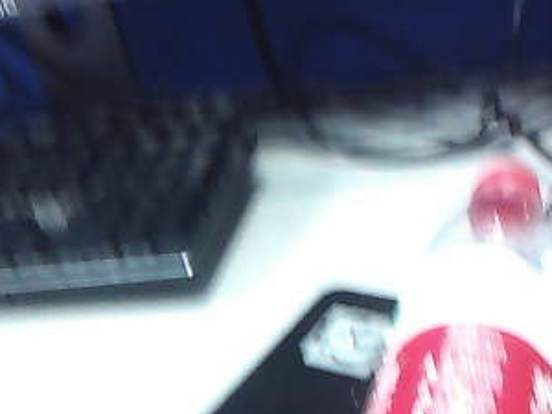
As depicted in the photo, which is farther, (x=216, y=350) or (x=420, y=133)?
(x=420, y=133)

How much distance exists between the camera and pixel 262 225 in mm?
484

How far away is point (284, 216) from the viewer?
19.25 inches

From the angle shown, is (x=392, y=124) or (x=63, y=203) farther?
(x=392, y=124)

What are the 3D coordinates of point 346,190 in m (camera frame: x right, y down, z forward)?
(0.042, -0.010, 0.500)

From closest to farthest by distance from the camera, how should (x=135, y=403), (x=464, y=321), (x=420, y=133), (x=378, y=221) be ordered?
(x=464, y=321), (x=135, y=403), (x=378, y=221), (x=420, y=133)

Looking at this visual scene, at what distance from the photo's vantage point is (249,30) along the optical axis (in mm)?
592

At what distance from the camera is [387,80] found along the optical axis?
0.595m

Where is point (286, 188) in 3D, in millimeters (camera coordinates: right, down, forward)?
(6, -11, 520)

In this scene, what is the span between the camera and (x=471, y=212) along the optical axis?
0.372 metres

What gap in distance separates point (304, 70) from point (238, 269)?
8.27 inches

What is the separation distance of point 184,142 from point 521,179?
0.194 m

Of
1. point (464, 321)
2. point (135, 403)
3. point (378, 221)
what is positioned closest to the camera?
point (464, 321)

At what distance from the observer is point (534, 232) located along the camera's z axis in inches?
12.97

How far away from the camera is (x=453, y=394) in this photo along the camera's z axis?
0.760 ft

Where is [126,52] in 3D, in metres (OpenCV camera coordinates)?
(-0.100, -0.103, 0.572)

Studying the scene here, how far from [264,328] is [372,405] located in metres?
0.145

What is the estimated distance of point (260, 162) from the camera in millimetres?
562

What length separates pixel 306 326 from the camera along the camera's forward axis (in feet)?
1.267

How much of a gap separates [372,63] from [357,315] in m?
0.259

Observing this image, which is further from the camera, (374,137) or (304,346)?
(374,137)

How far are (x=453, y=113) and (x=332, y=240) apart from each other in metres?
0.157

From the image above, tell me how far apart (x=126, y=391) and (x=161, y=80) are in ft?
1.007
